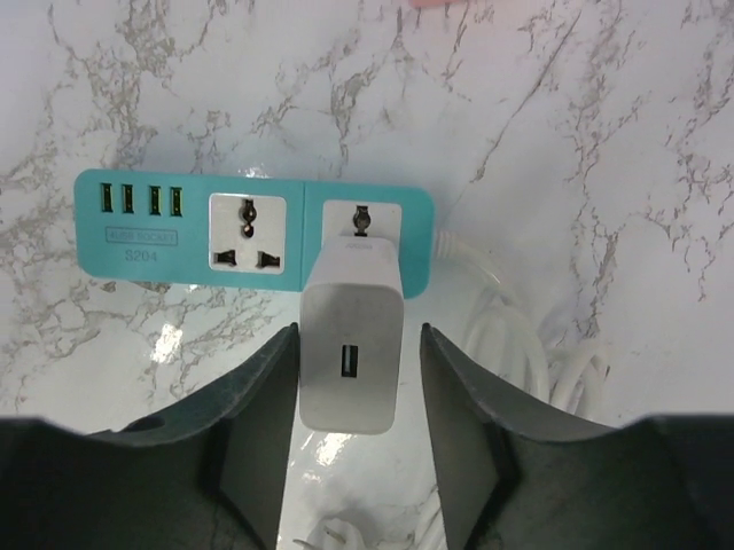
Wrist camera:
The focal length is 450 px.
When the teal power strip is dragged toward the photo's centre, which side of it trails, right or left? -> left
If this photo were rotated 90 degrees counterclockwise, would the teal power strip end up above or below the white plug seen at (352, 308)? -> below
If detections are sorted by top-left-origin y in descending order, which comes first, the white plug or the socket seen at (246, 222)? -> the white plug
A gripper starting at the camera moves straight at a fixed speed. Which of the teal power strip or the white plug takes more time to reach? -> the teal power strip
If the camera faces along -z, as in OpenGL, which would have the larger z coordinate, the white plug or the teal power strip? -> the white plug
